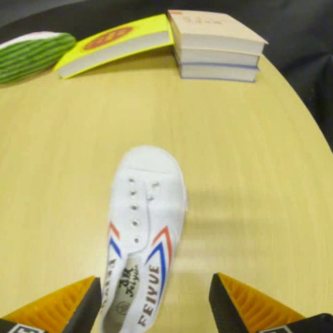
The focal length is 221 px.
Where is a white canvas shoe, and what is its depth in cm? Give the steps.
Location: (142, 231)
Opposite edges: (107, 242), (175, 249)
Apparent size = √((175 − 107)² + (249 − 242)²) = 68 px
Real size ≈ 7.0 cm
Distance from the camera = focal length × real size / apparent size = 221 × 7.0 / 68 = 22.8 cm
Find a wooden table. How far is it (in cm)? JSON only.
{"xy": [246, 170], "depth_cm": 29.9}
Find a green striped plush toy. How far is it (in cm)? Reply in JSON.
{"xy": [13, 61], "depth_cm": 34.5}
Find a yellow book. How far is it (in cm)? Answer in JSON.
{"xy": [116, 44], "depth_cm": 33.9}
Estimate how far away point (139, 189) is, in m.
0.23
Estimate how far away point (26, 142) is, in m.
0.33
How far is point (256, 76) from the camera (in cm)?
41.3
